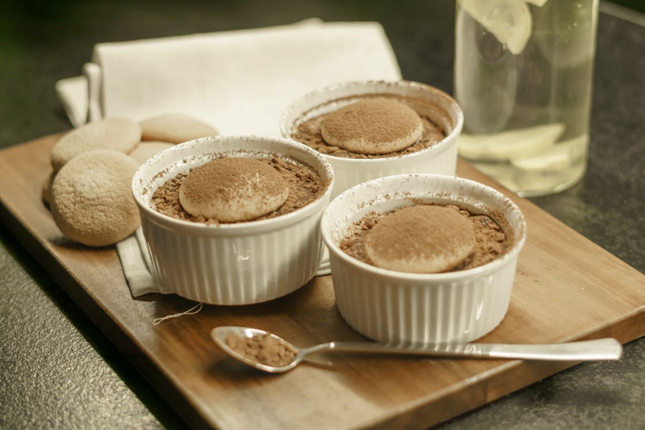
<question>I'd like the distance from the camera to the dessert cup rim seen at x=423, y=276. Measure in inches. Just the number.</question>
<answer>19.1</answer>
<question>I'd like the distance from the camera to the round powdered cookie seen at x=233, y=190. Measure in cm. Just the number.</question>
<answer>53.2</answer>
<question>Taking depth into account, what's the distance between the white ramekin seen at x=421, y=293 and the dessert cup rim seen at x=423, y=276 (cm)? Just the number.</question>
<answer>0.9</answer>
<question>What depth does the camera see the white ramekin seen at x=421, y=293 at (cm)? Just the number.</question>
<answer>48.9</answer>
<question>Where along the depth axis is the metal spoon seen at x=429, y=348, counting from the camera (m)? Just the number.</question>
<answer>0.498</answer>
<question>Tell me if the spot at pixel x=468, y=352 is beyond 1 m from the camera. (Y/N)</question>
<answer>N.</answer>
